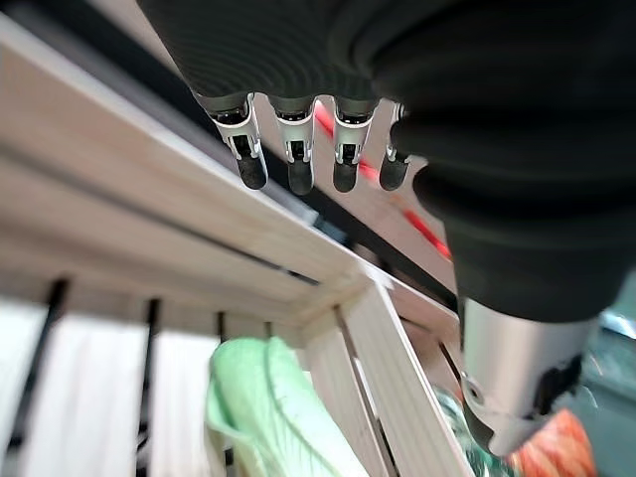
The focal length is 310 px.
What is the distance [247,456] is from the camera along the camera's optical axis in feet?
0.782

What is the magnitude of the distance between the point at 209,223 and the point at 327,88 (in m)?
0.208

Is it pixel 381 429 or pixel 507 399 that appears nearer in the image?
pixel 507 399

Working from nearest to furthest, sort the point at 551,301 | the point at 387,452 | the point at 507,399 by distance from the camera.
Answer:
the point at 551,301 < the point at 507,399 < the point at 387,452

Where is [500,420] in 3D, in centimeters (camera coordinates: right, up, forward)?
(5.5, -5.1, 9.9)

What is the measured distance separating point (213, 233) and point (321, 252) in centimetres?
12.2

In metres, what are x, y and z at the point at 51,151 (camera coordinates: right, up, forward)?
(-0.161, 0.062, 0.180)

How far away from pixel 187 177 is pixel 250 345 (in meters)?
0.181

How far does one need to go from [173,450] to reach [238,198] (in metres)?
0.205

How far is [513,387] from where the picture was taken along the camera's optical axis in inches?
3.41

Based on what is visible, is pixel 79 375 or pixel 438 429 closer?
pixel 79 375

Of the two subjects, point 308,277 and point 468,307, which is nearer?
point 468,307

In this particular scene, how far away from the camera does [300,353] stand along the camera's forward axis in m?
0.410

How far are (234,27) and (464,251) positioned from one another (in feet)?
0.219

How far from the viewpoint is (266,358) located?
1.021 feet

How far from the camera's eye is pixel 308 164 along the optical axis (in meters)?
0.162

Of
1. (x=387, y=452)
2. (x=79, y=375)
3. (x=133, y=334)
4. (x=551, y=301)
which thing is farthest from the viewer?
(x=387, y=452)

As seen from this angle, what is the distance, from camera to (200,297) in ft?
1.070

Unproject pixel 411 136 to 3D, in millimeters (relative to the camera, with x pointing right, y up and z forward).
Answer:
(17, 24, 61)

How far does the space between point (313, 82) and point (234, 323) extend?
32.5cm

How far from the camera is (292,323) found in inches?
16.53

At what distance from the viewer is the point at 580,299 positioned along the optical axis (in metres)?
0.061

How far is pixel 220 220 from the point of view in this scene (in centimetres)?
26.4
